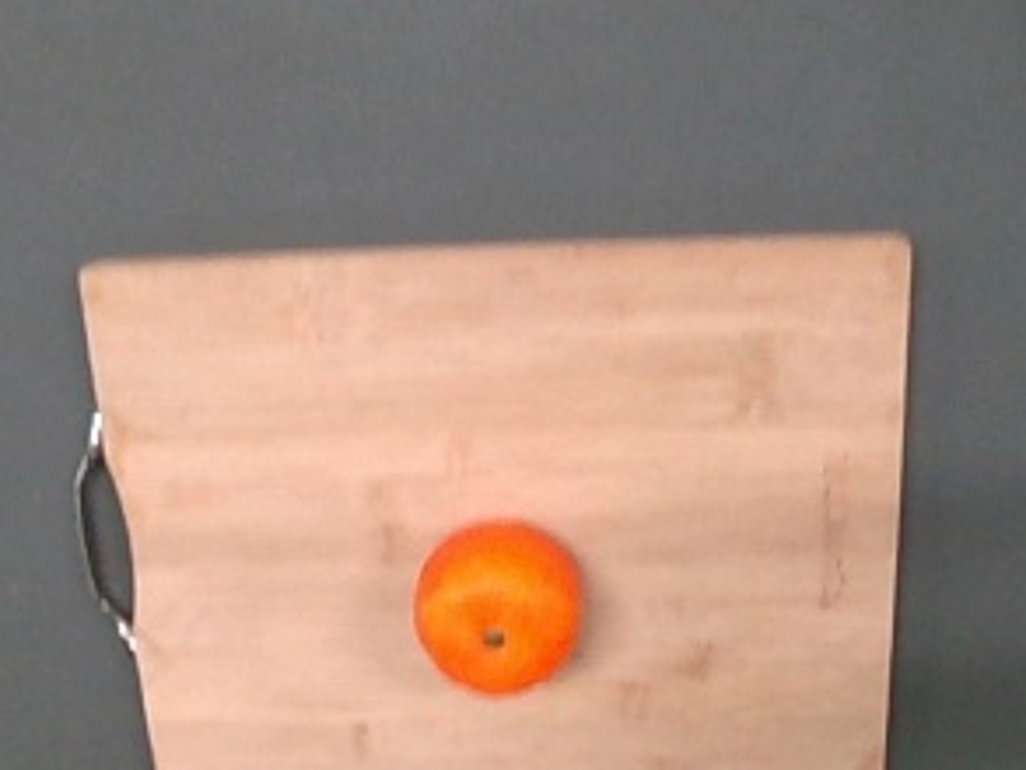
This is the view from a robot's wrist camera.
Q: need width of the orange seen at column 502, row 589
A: 6.4 cm
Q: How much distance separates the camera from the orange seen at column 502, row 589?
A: 52.2 cm
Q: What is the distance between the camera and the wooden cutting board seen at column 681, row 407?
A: 54.8 cm
